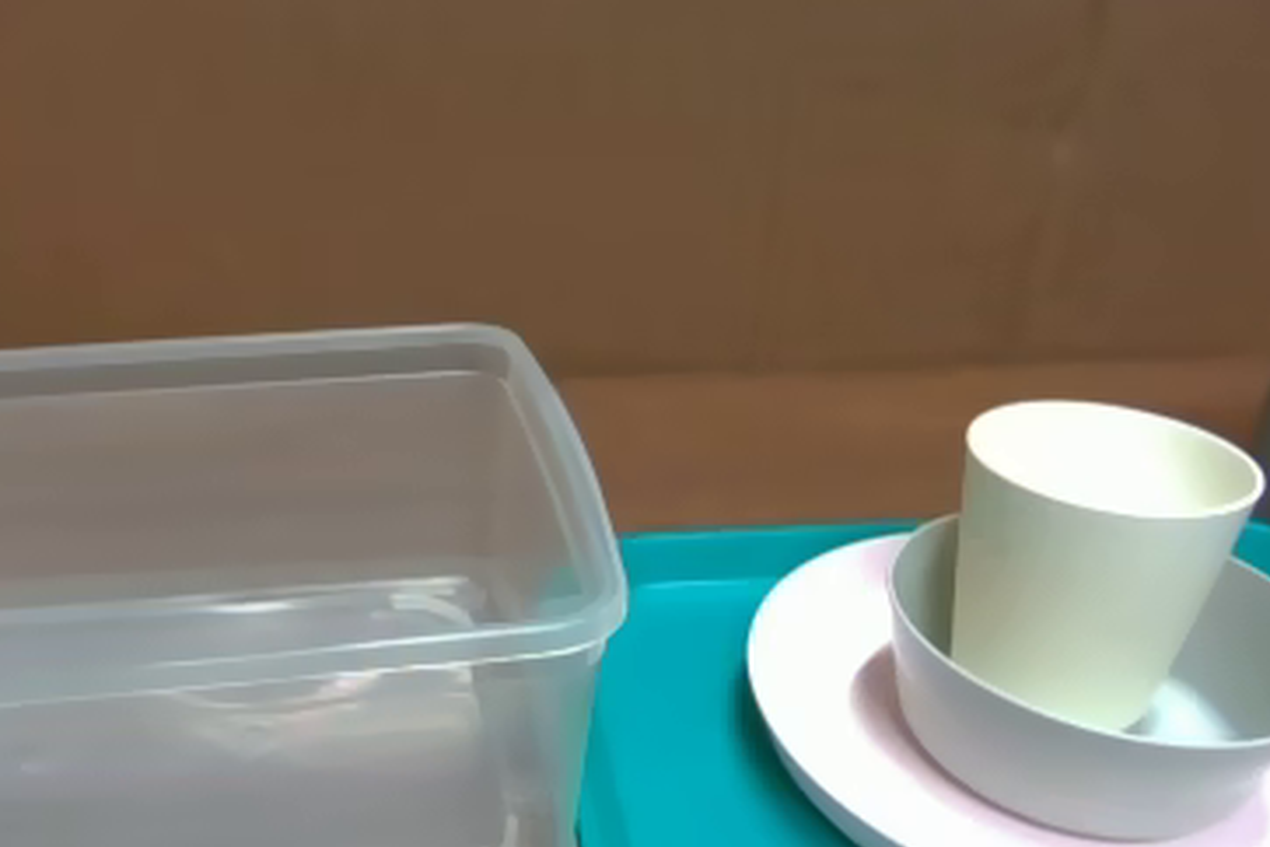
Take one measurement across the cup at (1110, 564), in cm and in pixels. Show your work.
Actual size: about 6.9 cm
Opposite edges: (964, 502), (1202, 604)
Size in pixels = sqrt((1202 - 964)^2 + (604 - 502)^2) = 259 px
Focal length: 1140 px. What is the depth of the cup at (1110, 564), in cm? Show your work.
Distance = focal length * actual size / size in pixels = 1140 * 6.9 / 259 = 30.4 cm
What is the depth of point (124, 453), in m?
0.385
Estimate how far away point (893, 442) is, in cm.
53.3
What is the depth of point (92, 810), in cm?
27.1
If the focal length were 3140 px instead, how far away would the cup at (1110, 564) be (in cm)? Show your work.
Distance = focal length * actual size / size in pixels = 3140 * 6.9 / 259 = 83.7 cm
